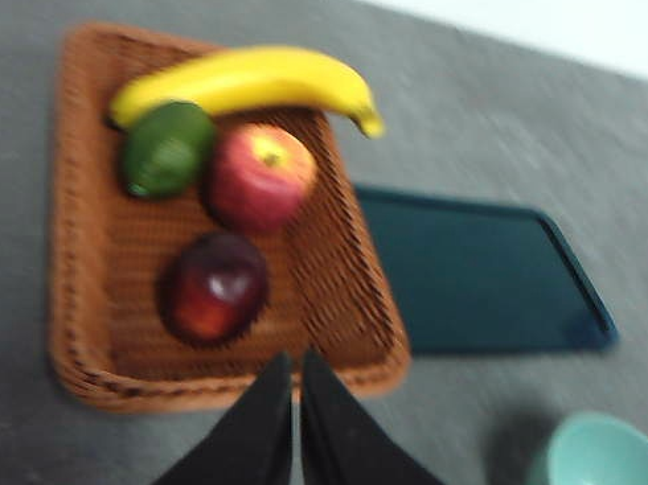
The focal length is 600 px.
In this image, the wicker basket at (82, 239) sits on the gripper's left.
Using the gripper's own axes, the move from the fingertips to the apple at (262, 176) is 2 centimeters to the left, 3 centimeters down and 26 centimeters forward.
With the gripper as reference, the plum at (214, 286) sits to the left.
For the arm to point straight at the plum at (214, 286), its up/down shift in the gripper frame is 7 centimeters down.
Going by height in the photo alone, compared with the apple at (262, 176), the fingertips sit lower.
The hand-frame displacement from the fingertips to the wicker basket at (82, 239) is 11 centimeters to the left, 5 centimeters down and 19 centimeters forward.
